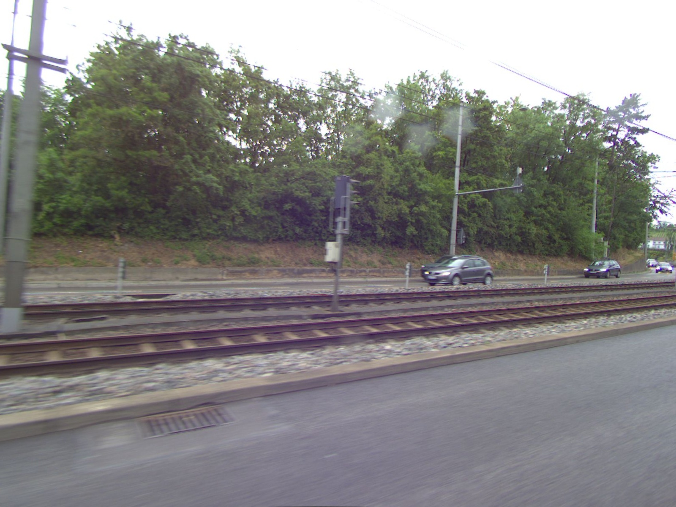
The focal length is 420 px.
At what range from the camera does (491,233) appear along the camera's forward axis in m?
35.0

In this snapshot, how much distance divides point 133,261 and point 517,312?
1654 centimetres

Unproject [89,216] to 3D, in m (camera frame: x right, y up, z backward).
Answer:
(-11.99, 1.69, -19.63)

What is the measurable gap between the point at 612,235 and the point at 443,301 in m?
53.1

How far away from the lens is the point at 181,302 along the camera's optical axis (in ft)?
36.3

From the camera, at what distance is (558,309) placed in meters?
13.0

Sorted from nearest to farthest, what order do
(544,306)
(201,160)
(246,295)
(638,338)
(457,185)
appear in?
(638,338), (246,295), (544,306), (201,160), (457,185)

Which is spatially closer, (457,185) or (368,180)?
(368,180)

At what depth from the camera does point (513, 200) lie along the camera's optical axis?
36691mm

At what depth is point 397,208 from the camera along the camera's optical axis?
28.1m

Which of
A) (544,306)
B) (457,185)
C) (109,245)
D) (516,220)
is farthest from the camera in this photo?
(516,220)

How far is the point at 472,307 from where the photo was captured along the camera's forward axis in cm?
1259

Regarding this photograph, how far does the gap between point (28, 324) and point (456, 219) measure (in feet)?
97.9

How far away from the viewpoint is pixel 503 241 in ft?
121

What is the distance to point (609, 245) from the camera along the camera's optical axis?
5575cm

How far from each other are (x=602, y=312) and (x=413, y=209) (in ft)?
55.0

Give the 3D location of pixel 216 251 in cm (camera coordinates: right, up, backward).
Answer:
(-648, 9, -2196)

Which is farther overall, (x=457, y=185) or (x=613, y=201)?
(x=613, y=201)

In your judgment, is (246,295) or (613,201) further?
(613,201)

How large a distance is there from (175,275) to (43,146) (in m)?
16.3

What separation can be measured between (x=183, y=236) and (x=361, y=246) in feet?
37.4

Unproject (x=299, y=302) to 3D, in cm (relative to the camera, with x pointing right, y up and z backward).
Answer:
(-107, -129, -1137)

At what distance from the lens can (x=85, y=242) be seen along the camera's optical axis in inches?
765
